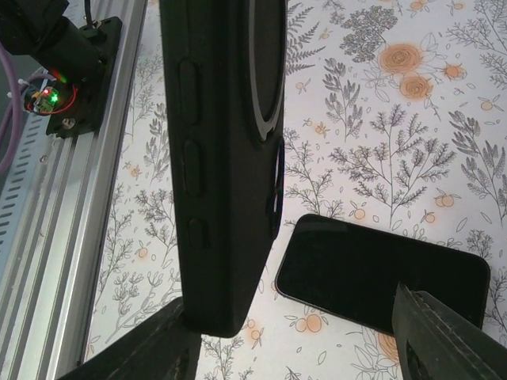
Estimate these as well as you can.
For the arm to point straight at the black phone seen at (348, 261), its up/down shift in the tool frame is 8.8 centimetres down.
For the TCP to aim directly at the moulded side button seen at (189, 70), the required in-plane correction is 2.2 centimetres to the left and 6.5 centimetres up.
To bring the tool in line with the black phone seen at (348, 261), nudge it right.
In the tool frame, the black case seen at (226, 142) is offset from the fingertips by 1.6 centimetres to the left, 5.1 centimetres up and 0.5 centimetres back.
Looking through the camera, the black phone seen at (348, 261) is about 26.2 centimetres away.
